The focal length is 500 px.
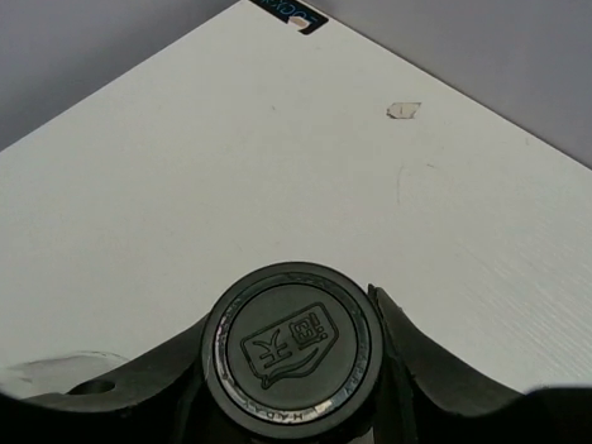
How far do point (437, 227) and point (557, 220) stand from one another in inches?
3.53

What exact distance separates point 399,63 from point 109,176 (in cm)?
29.5

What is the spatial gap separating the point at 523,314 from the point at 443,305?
0.05 meters

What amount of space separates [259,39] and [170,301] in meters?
0.31

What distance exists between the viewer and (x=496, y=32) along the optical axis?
14.90 inches

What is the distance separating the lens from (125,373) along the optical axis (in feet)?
0.28

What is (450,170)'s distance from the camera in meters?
0.40

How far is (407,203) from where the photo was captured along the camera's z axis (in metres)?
0.39

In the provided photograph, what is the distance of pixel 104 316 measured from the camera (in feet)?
1.27

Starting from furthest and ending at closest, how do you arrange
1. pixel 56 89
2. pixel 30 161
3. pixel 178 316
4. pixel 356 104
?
pixel 56 89
pixel 30 161
pixel 356 104
pixel 178 316

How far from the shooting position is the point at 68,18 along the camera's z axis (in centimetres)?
53.3

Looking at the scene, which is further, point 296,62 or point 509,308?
point 296,62

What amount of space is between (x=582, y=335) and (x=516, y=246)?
77mm

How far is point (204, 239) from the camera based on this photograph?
0.41 meters

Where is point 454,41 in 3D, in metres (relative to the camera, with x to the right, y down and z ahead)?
(0.136, -0.155, 0.420)

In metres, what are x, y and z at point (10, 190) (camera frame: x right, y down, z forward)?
(-0.268, -0.029, 0.486)

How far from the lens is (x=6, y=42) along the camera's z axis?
1.678ft

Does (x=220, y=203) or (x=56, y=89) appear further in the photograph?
(x=56, y=89)

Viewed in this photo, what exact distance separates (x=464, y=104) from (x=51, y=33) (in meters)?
0.42

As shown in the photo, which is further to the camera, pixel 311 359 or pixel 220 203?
pixel 220 203

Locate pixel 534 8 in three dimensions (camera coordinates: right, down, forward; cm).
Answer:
(16.7, -15.0, 34.0)

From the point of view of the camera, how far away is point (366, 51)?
50.4cm

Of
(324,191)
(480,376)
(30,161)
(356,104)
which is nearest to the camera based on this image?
(480,376)
